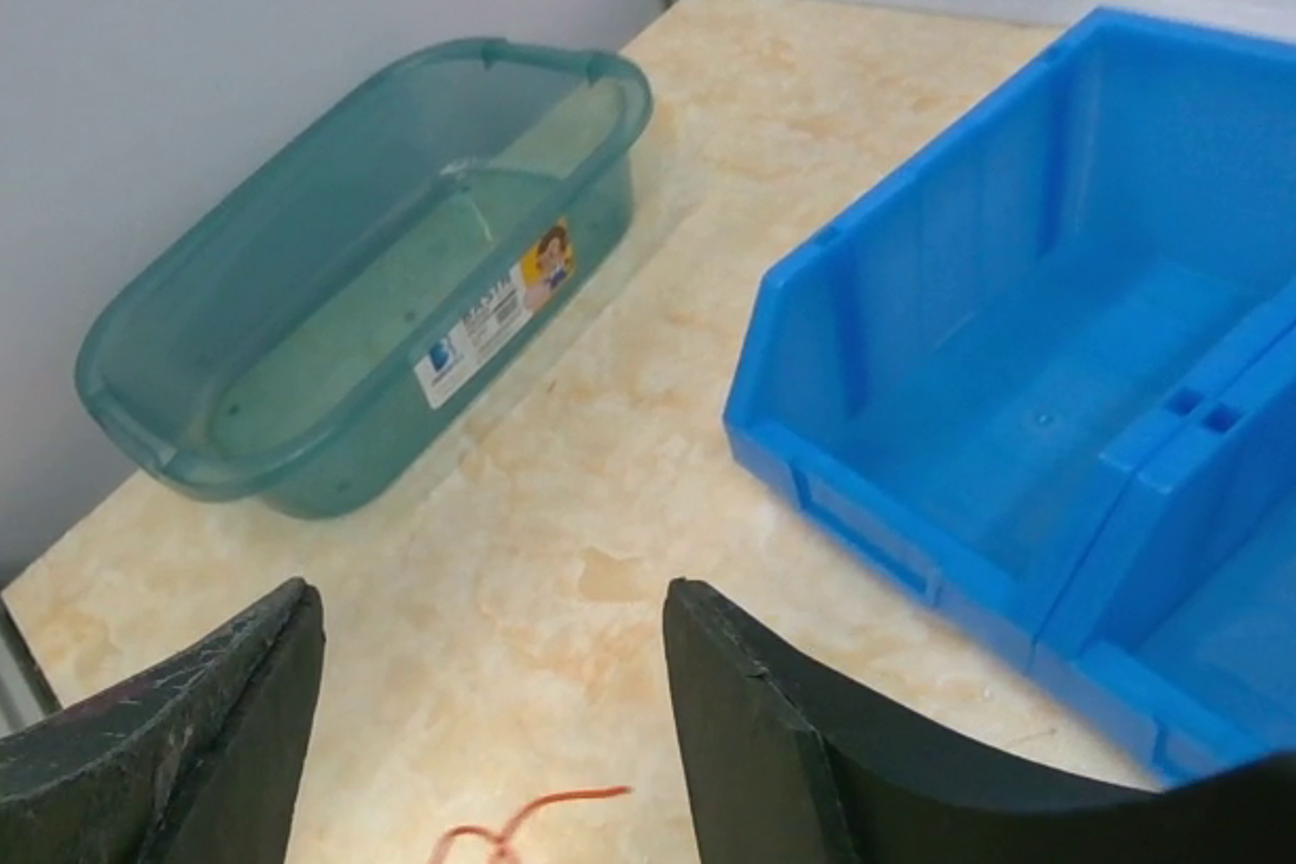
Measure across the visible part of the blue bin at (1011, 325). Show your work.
Real size: about 24.9 cm
Edge pixels: (843, 540), (1260, 41)
Size in the image = sqrt((1260 - 843)^2 + (540 - 41)^2) = 650 px
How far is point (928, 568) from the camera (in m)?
0.34
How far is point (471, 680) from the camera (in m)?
0.43
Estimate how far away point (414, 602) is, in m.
0.47
